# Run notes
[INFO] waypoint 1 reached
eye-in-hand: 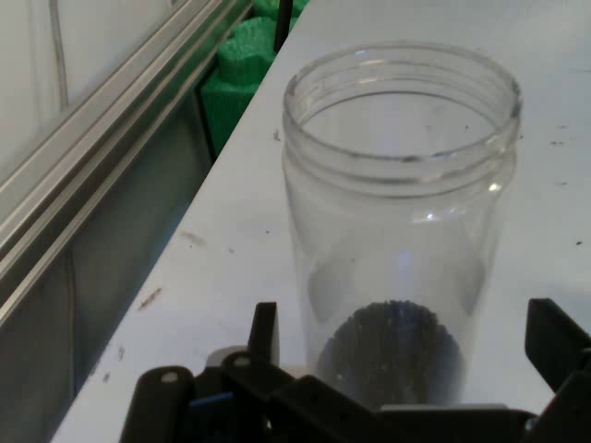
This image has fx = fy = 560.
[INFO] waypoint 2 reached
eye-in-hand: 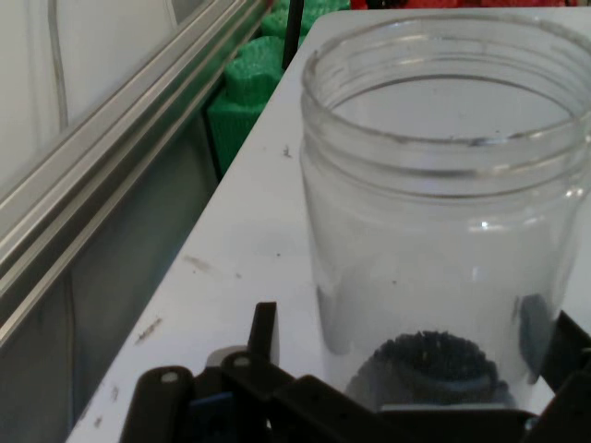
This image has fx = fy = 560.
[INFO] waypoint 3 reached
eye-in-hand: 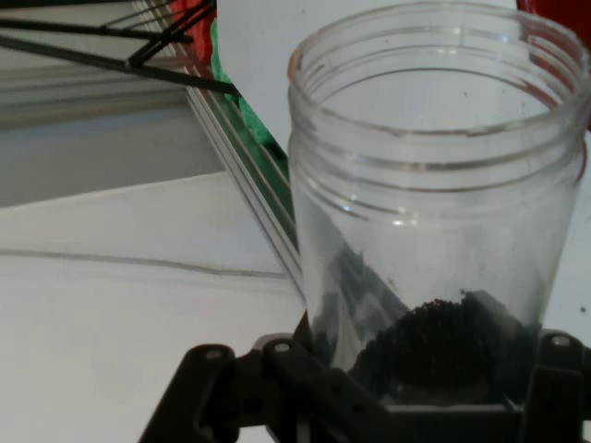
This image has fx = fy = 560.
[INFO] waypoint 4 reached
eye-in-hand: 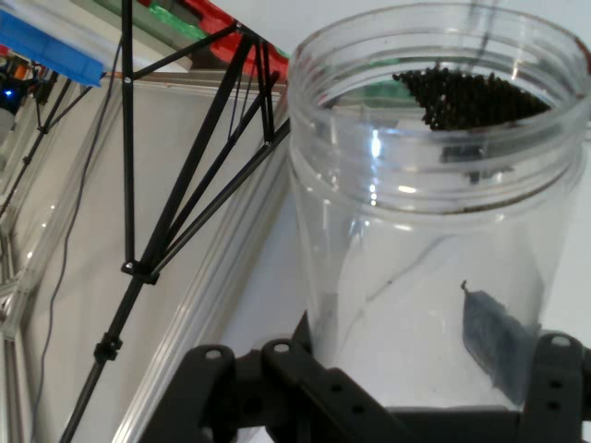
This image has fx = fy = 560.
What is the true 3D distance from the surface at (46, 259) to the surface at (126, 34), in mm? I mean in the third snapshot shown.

I'd say 439 millimetres.

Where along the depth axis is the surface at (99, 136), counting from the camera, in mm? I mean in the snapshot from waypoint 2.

The depth is 506 millimetres.

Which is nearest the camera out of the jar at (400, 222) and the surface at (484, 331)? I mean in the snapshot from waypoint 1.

The jar at (400, 222), it seems.

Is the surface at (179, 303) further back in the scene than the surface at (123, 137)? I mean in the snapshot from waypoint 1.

No.

